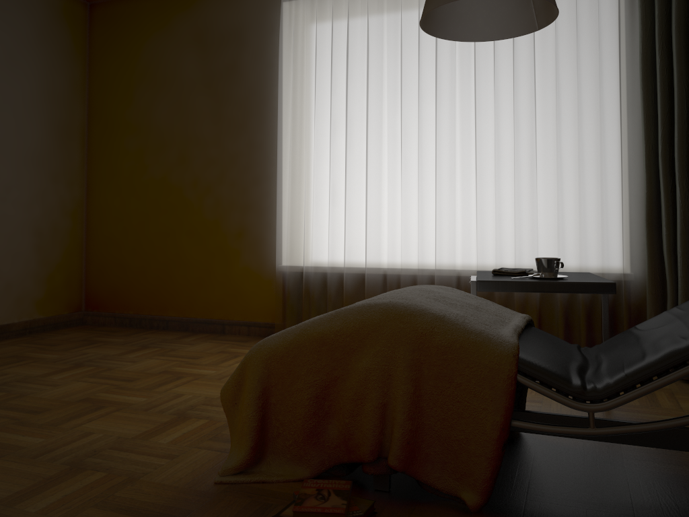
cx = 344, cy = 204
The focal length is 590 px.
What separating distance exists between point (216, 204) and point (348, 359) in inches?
104

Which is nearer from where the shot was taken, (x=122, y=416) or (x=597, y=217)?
(x=122, y=416)

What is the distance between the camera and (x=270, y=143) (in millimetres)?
3987

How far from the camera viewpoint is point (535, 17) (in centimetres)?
208

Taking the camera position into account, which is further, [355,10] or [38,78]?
[38,78]

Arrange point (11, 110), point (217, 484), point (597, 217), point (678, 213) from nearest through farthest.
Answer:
1. point (217, 484)
2. point (678, 213)
3. point (597, 217)
4. point (11, 110)

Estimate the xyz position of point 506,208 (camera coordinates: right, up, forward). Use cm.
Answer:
(92, -2, 335)

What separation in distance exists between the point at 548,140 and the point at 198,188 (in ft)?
7.69

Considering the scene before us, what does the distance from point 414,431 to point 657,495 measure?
0.68 metres

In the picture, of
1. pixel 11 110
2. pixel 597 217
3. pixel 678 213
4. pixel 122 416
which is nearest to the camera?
pixel 122 416

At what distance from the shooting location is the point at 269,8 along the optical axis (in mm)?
4028

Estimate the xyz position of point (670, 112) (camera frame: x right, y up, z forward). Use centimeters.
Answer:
(158, 45, 288)

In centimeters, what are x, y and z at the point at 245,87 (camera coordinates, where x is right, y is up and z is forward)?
(-67, 81, 407)

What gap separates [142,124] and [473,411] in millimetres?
3566

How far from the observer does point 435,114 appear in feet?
11.4

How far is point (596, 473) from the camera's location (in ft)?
5.70

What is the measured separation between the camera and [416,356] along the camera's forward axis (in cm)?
160

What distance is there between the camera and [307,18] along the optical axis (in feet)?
12.5

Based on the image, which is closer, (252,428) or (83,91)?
(252,428)

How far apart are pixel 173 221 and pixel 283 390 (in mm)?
2740

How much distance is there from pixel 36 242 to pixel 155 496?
3.07 metres

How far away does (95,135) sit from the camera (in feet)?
14.9

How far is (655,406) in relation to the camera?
7.83ft
